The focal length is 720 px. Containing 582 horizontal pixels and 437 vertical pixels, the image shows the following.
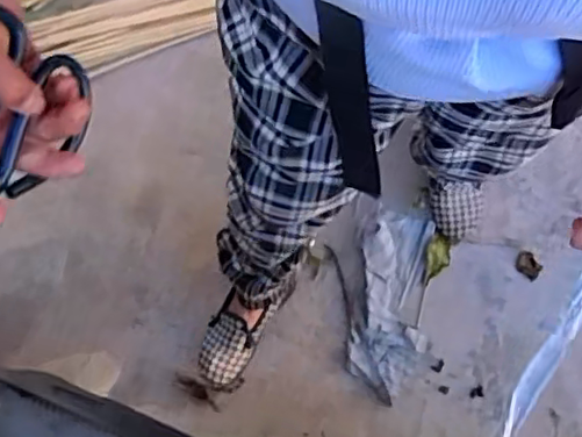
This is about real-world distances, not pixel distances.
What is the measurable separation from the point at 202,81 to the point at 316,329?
48.9cm

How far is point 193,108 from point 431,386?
0.635 metres

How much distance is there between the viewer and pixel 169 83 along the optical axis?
1316 mm

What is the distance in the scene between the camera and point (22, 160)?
445 millimetres

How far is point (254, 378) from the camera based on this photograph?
1.176 m

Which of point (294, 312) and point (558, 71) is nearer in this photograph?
point (558, 71)

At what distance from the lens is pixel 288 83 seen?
564 millimetres

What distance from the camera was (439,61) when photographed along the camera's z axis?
1.337 feet

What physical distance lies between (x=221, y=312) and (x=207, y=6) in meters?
0.573

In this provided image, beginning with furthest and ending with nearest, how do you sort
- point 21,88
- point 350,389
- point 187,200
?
point 187,200 → point 350,389 → point 21,88

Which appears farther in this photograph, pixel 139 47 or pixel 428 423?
pixel 139 47

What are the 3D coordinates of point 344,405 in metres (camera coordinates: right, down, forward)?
(0.087, 0.305, 1.174)

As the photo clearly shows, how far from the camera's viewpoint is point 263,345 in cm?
119.1

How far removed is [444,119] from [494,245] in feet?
1.887

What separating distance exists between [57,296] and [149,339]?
196mm

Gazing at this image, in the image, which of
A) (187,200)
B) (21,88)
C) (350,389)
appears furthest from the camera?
(187,200)

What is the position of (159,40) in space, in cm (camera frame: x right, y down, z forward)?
(-24.1, -32.8, 133.3)

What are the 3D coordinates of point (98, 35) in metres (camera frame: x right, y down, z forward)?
(-0.351, -0.333, 1.324)

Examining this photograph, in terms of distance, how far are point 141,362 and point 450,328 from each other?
0.513 m

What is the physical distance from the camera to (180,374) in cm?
118.0

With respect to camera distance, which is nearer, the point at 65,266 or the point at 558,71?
the point at 558,71

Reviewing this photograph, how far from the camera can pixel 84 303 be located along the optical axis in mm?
1266

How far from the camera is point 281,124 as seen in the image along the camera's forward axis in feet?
2.067
